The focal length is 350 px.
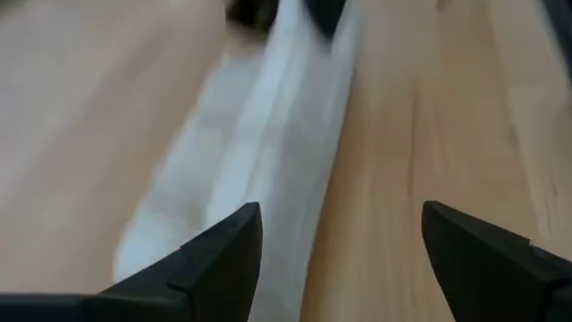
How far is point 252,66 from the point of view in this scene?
300mm

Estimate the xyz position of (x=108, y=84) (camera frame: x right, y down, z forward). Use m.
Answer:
(-0.157, -0.068, 0.317)

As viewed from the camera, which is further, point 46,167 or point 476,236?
point 46,167

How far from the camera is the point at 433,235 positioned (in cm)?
9.5

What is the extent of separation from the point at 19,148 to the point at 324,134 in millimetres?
239

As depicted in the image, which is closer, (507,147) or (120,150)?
(507,147)

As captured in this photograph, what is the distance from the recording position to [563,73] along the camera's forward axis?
0.830 feet

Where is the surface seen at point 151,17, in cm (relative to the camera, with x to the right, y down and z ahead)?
(-14.2, -15.1, 37.6)

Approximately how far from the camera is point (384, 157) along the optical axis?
23.1 centimetres

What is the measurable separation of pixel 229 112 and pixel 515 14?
271 mm

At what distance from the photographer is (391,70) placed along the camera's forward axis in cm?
28.0

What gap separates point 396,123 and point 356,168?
50mm

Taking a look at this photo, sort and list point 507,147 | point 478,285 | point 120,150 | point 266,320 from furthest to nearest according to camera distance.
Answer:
1. point 120,150
2. point 507,147
3. point 266,320
4. point 478,285

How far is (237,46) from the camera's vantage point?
1.060 feet

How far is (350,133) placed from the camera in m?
0.247

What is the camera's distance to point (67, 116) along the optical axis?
0.981 feet

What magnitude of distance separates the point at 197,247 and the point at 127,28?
1.187 ft

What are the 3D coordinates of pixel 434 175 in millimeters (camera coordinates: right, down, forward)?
(95, 9, 218)

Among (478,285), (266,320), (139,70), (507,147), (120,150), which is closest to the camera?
(478,285)

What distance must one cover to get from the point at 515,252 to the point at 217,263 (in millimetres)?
60

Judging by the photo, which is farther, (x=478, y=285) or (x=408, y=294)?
(x=408, y=294)

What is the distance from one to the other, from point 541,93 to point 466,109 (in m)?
0.058

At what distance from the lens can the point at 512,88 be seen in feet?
0.825
